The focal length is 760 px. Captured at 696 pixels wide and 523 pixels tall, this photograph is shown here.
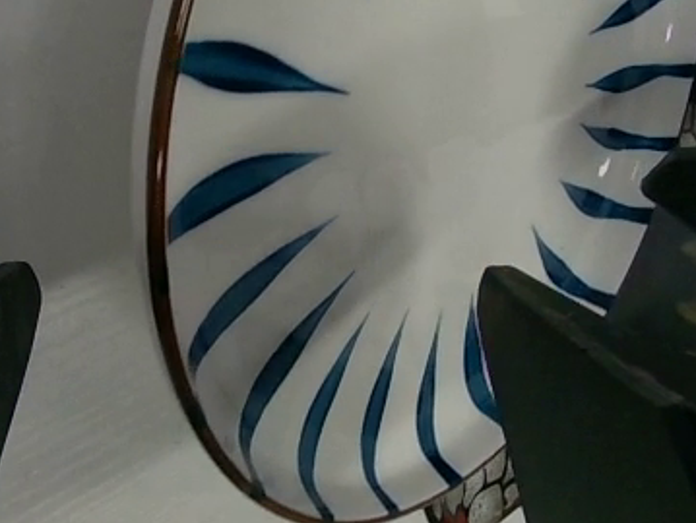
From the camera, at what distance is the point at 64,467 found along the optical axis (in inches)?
7.41

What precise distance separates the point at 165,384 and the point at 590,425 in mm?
123

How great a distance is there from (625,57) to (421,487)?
0.440 ft

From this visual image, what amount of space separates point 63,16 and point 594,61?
0.146 m

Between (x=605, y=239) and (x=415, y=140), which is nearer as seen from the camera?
(x=415, y=140)

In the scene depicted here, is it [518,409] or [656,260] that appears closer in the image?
[518,409]

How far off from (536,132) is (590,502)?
135mm

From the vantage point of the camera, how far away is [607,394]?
9.6 cm

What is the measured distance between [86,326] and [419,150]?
3.70 inches

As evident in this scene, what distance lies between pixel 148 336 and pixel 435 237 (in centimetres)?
8.0

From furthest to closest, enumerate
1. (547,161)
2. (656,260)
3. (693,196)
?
(656,260)
(547,161)
(693,196)

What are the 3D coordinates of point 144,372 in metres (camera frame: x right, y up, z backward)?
(-0.052, -0.028, -0.192)

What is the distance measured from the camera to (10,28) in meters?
0.146

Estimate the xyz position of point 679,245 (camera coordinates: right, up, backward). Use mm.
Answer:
(120, 7, -286)

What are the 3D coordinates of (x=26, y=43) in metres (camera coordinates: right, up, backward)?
(-0.067, 0.045, -0.149)

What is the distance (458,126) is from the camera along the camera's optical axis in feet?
0.662

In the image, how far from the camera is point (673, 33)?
0.225 meters

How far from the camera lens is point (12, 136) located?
154 millimetres

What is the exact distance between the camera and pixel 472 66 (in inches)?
7.73

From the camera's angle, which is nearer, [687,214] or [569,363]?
[569,363]

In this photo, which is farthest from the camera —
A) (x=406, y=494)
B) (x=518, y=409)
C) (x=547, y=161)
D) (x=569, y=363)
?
(x=547, y=161)

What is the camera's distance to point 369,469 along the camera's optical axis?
197mm

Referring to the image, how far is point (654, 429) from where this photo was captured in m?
0.085
